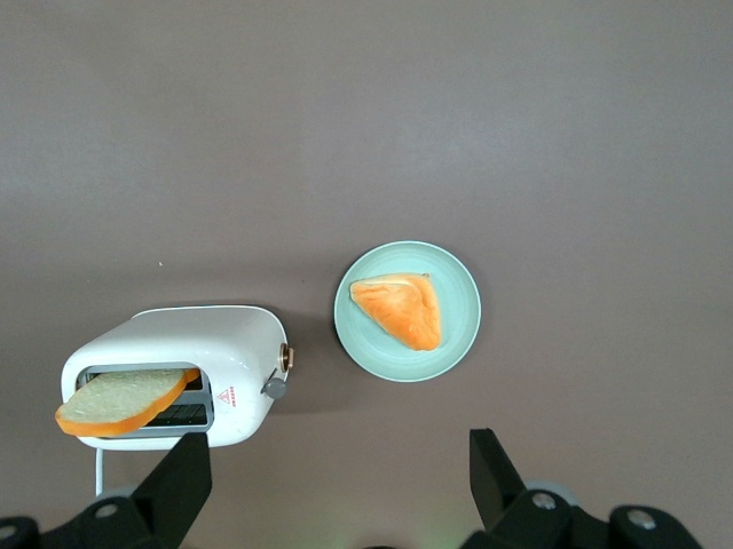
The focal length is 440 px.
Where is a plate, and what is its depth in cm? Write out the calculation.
Position in the image: (458, 332)
Endpoints: (333, 311), (480, 311)
Apparent size = 480 - 333 = 147 px
Real size ~ 20.3 cm
Depth = focal length * real size / apparent size = 440 * 20.3 / 147 = 60.8 cm
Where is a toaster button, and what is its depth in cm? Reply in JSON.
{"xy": [273, 388], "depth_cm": 49.8}
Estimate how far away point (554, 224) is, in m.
0.605
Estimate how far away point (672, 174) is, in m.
0.591
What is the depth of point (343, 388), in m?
0.650
